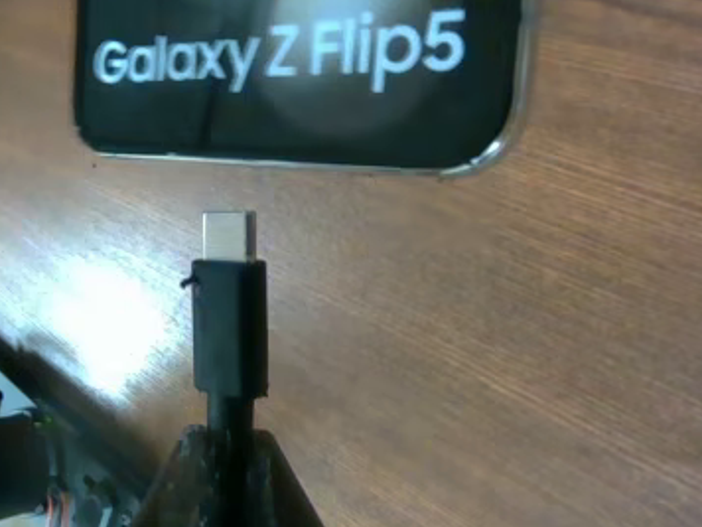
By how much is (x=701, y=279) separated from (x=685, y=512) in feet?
0.30

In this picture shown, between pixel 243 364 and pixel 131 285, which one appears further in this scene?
pixel 131 285

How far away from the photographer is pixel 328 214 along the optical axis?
352 mm

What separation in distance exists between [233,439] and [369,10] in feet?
0.20

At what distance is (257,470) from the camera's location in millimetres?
77

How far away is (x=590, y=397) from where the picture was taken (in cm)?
29.5

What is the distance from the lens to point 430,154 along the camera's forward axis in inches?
2.93

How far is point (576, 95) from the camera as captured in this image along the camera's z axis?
0.30 meters

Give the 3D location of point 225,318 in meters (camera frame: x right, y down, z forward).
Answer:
(-0.018, 0.008, 0.092)

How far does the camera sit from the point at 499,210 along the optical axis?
1.029ft

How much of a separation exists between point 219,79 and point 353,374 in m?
0.27

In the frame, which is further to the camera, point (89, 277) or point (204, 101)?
point (89, 277)

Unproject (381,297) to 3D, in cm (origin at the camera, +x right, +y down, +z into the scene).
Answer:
(1.4, 1.7, 33.6)

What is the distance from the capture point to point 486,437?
31.1cm

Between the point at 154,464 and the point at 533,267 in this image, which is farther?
the point at 154,464

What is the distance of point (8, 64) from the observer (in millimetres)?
488

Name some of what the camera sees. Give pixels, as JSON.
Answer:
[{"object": "charger cable", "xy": [227, 336]}]

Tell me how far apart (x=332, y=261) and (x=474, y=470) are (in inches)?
4.79
